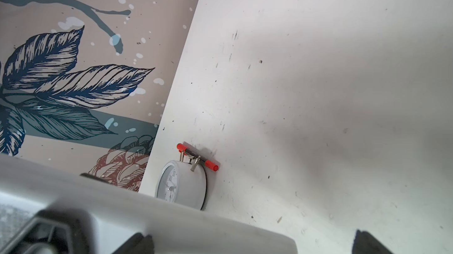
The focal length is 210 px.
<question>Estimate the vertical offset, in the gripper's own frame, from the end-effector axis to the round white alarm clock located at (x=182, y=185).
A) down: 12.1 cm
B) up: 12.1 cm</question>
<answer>A</answer>
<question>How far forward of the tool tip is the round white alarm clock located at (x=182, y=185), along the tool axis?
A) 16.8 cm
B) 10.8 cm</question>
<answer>A</answer>
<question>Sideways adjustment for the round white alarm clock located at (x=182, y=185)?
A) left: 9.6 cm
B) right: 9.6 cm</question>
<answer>A</answer>
